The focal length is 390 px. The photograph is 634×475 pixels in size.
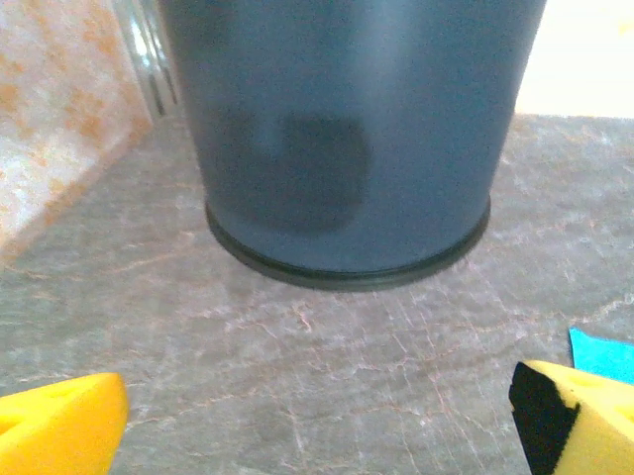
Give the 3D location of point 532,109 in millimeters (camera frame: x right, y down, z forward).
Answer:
(243, -143, 426)

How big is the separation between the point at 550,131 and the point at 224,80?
0.35 m

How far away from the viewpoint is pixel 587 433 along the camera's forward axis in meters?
0.07

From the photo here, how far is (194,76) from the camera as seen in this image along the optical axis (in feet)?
0.66

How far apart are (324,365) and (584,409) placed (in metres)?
0.16

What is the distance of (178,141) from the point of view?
1.363 ft

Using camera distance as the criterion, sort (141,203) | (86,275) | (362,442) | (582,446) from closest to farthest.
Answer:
(582,446) < (362,442) < (86,275) < (141,203)

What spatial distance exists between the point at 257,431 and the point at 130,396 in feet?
0.24

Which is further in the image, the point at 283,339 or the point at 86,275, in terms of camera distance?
the point at 86,275

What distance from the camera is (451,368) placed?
0.680 feet

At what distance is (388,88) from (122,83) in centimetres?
39.0

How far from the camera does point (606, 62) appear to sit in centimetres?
38.6

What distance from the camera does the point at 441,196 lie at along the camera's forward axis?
0.22 meters

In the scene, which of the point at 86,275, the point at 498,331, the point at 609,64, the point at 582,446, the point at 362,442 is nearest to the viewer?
the point at 582,446

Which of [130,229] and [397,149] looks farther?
[130,229]

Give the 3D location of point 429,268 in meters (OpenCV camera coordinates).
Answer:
(0.076, 0.020, 0.252)

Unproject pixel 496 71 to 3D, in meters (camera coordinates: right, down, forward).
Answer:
(0.091, -0.082, 0.189)

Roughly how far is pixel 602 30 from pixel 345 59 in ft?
1.18

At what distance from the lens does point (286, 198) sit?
218mm

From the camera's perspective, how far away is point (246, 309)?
24.3cm

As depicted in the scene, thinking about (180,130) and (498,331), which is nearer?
(498,331)

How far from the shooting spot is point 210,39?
177 mm

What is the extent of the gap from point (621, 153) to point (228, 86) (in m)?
0.36
